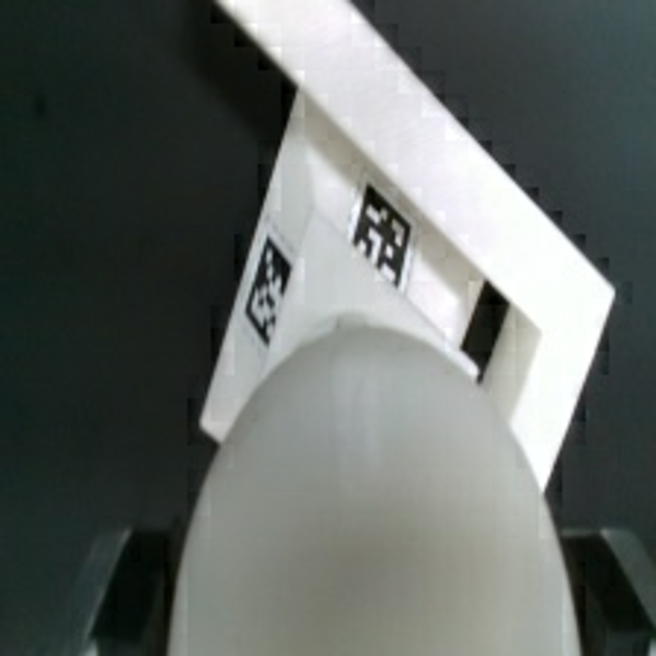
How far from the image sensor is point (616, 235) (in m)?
0.196

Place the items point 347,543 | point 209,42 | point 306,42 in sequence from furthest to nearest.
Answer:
point 209,42, point 306,42, point 347,543

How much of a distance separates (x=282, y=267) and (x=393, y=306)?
56mm

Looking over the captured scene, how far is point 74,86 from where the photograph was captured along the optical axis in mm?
182

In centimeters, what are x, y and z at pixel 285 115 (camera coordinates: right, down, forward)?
(-1.9, -4.7, 18.6)

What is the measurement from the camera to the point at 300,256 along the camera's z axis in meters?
0.130

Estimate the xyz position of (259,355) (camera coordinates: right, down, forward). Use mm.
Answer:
(-29, 7, 181)

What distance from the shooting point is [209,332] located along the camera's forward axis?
0.196 m

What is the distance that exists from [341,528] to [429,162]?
11.1 cm

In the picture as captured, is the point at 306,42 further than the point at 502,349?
No

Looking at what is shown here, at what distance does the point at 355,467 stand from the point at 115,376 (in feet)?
0.530

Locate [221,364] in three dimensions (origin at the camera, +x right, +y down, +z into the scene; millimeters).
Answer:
(-45, 9, 187)

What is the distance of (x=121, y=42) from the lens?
0.181 meters

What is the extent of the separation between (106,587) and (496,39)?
0.569 ft

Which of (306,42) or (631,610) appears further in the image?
(306,42)

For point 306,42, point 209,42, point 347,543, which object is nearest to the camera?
point 347,543

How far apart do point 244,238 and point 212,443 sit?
5.3 centimetres

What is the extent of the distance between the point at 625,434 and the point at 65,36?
0.828 ft

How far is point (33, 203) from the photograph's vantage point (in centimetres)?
18.7

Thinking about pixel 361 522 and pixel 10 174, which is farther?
pixel 10 174

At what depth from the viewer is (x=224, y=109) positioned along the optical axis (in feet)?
0.607

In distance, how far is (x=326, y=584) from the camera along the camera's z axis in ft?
0.211

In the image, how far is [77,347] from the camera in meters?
0.195
